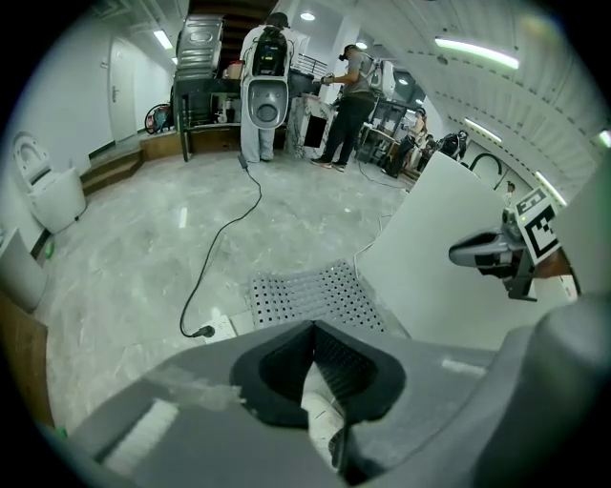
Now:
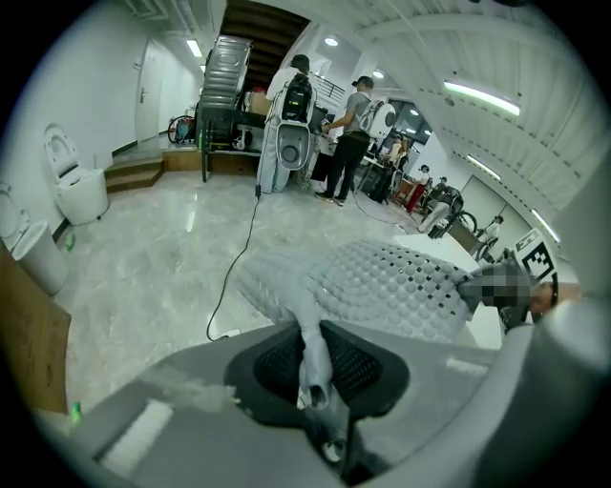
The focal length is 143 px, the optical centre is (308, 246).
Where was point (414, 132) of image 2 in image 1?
[405, 101]
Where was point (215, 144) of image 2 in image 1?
[194, 121]
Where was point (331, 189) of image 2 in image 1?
[329, 153]
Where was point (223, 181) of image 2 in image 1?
[207, 158]
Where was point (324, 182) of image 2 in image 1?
[319, 148]
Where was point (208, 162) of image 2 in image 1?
[189, 142]
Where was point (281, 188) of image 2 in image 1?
[270, 156]
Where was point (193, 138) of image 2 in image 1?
[172, 125]
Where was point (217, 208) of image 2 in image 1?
[200, 181]
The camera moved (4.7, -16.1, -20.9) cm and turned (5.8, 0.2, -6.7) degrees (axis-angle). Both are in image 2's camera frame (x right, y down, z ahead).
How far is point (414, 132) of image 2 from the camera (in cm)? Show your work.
In image 1: (405, 101)
Lens distortion: too large to triangulate
Estimated depth: about 393.4 cm
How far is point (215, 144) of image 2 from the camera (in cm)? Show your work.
In image 1: (194, 121)
Lens distortion: too large to triangulate
Estimated depth: about 144.1 cm
